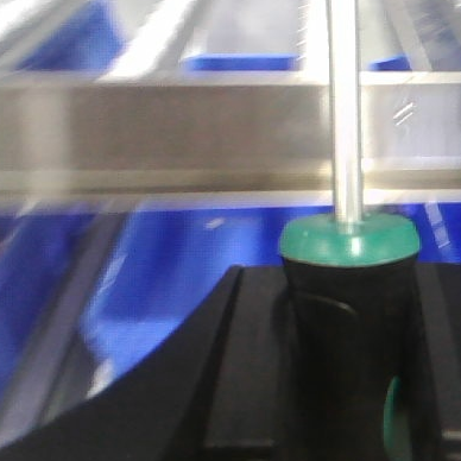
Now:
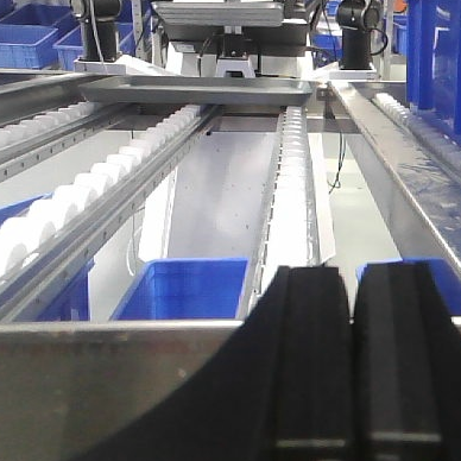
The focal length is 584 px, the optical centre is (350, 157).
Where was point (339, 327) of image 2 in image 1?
on the gripper
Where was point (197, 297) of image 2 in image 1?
hidden
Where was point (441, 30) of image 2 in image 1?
out of view
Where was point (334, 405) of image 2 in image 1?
on the gripper
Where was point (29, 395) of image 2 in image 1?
[212, 129]
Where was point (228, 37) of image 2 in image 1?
out of view
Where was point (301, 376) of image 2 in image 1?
on the gripper
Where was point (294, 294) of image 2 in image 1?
on the gripper
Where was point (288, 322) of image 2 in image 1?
on the gripper
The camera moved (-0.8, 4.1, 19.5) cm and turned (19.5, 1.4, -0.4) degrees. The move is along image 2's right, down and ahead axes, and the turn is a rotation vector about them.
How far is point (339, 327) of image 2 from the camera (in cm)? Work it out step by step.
Match in image 1: it moves with the camera, so can't triangulate
Depth: about 9.2 cm
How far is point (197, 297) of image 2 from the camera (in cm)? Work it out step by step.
Match in image 1: hidden, so can't triangulate
Depth: about 128.7 cm
